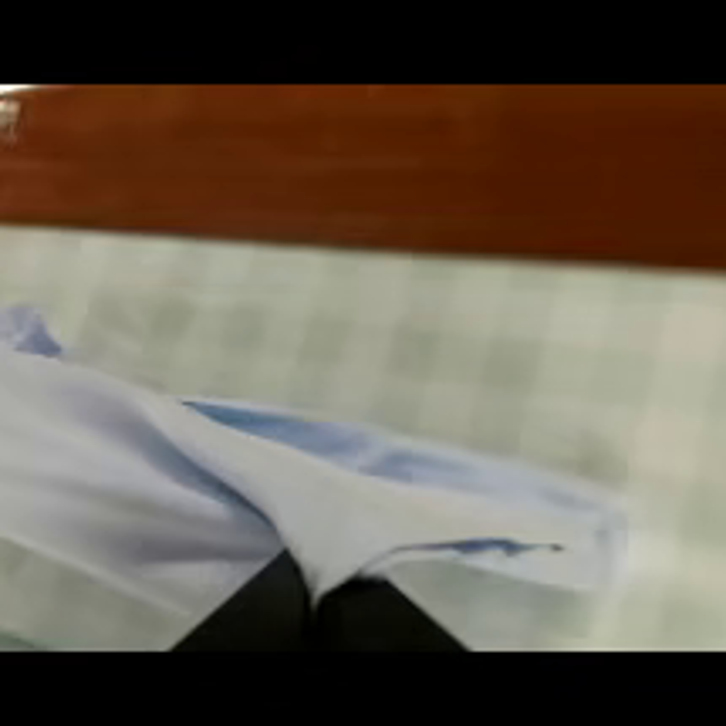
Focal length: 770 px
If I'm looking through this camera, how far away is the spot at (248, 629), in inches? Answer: 5.3 inches
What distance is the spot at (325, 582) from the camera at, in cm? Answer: 17.4 centimeters
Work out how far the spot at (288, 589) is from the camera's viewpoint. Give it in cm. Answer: 15.6 centimeters
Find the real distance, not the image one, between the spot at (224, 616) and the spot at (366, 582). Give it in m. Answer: 0.035 meters
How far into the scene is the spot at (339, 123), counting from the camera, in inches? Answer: 26.2 inches
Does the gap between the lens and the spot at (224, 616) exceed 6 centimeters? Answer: yes
